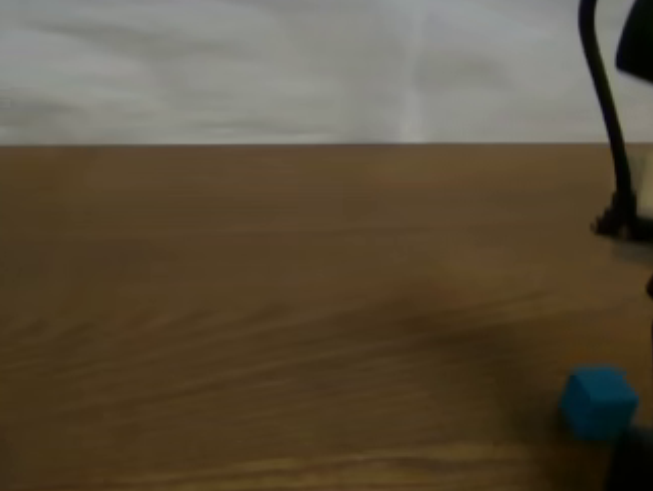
* **the small blue cube along-axis offset from the gripper tips:** 19 cm.
* **the small blue cube left-right relation to gripper:** Right.
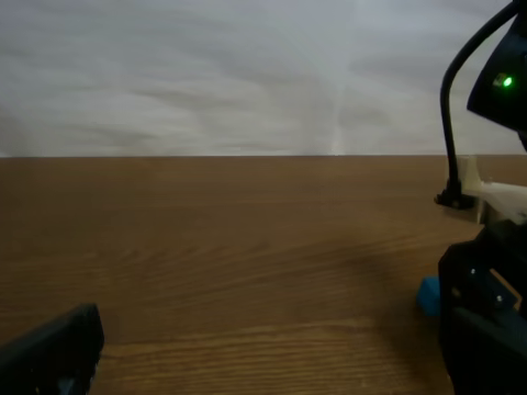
* **the small blue cube along-axis offset from the gripper tips:** 20 cm.
* **the small blue cube left-right relation to gripper:** Right.
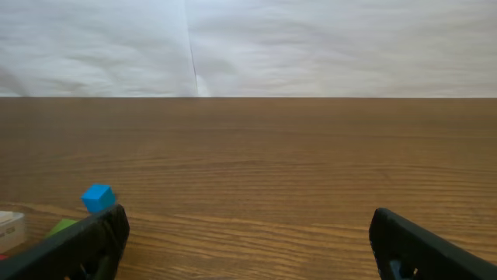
* **the blue cube along-axis offset from the gripper tips:** 18 cm.
* **the small white box near (12, 228) left-right relation to gripper:** Left.
